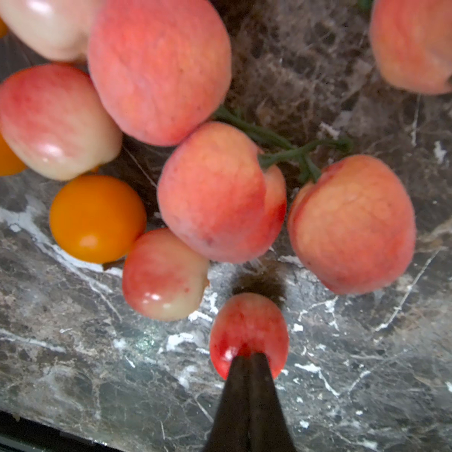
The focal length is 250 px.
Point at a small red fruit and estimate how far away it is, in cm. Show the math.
Pixel: (249, 330)
Opposite edges: (210, 336), (288, 335)
Size in the image = sqrt((288 - 210)^2 + (336 - 335)^2) = 78 px
True size ≈ 3.3 cm
Distance from the camera = focal length * true size / size in the image = 250 * 3.3 / 78 = 10.6 cm
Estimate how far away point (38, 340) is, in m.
0.16
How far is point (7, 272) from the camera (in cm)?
14.3
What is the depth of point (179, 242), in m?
0.10
